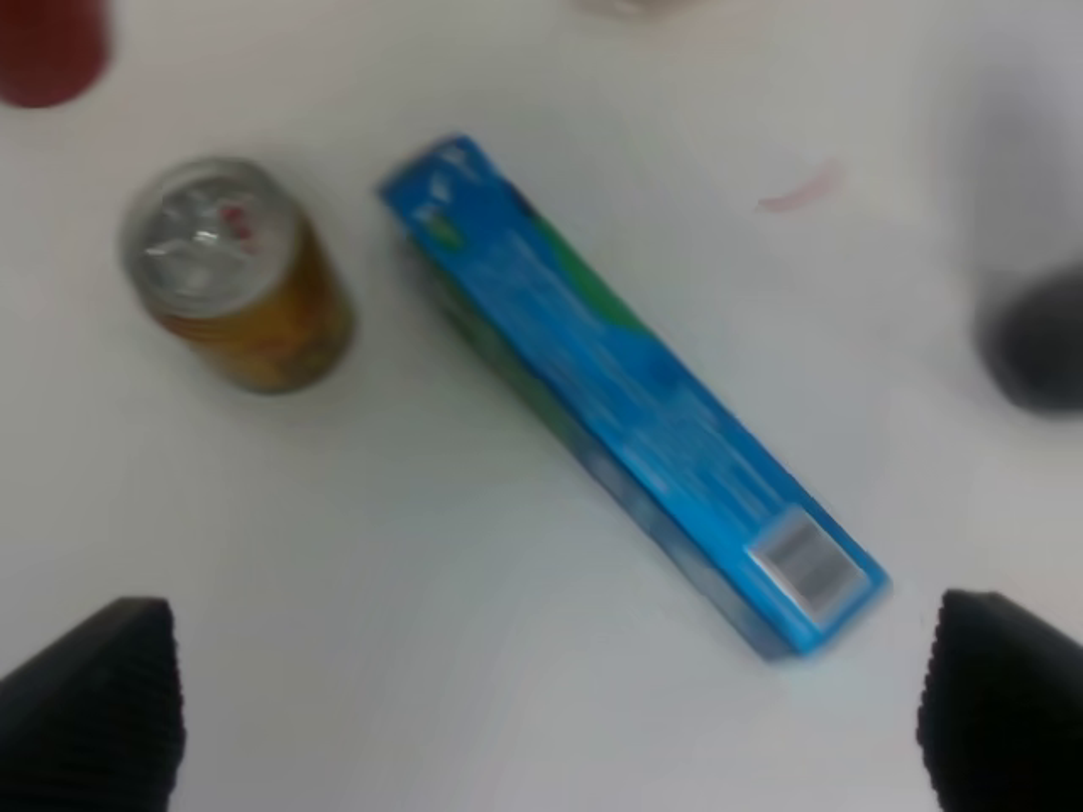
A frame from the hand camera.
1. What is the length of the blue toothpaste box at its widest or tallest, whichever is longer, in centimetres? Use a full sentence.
At full length, the blue toothpaste box measures close to 22.8 cm.
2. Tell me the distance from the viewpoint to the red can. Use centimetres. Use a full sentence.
From the viewpoint of this photo, the red can is 43.2 cm away.
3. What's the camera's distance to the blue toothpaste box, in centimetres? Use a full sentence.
The blue toothpaste box is at a depth of 36.6 cm.
